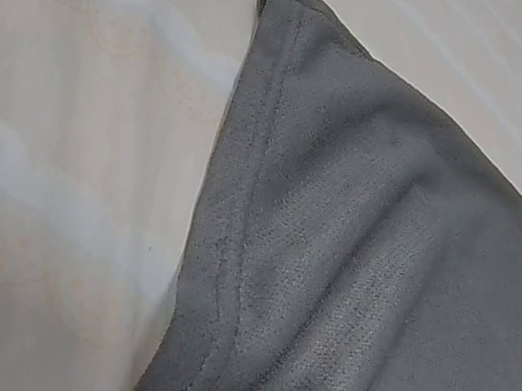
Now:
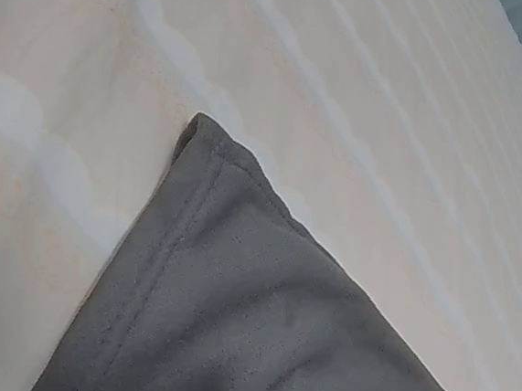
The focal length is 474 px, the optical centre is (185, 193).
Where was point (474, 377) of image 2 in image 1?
out of view
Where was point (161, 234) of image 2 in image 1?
[269, 67]
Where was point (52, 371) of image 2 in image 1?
[211, 183]
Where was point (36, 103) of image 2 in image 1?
out of view
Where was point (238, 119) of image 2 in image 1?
out of view
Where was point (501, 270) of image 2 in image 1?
out of view
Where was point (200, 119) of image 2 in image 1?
out of view
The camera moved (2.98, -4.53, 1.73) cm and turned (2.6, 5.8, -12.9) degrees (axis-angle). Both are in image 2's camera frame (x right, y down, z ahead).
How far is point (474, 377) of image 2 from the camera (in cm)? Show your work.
Match in image 1: out of view, so can't triangulate
Estimated depth ≈ 31.5 cm
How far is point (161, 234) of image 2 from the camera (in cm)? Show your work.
Match in image 1: (269, 67)
Lens distortion: small
Without the rotation = (269, 67) rotated by (-2.6, -5.8, 12.9) degrees = (243, 107)
Shift in y = 107 - 234 = -127 px
Pixels from centre = 107 - 193 = -86 px
Depth = (focal length · move down - pixels from centre · move ahead) / shift = (474 · (-4.53) - (-86) · 1.73) / (-127) = (-2147.22 - (-148.78)) / (-127) = -1998.44 / (-127) = 15.7 cm
